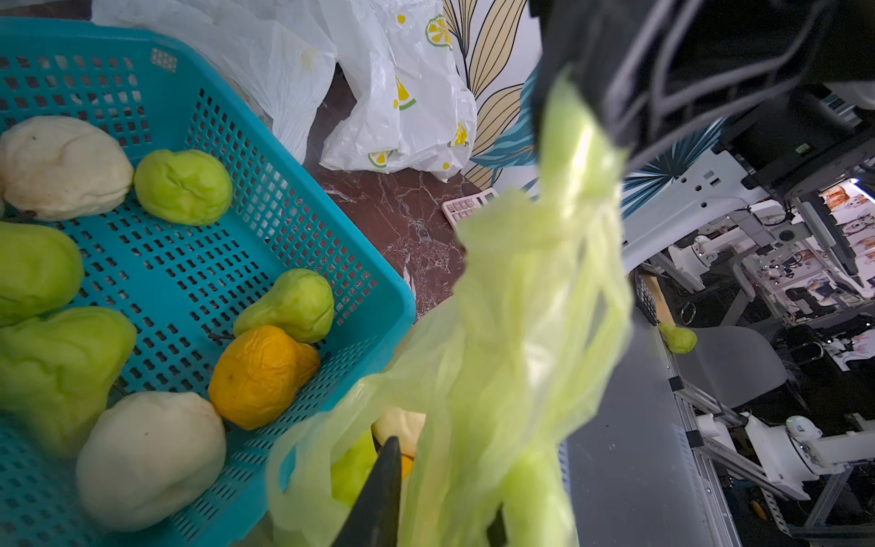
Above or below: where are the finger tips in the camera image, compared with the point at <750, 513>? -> above
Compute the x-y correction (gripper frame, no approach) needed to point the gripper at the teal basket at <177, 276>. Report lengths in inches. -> left by 9.6 in, down by 1.8 in
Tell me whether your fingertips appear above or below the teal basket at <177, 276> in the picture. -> below
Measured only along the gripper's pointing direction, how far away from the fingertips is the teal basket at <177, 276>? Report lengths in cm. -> ~19.4 cm
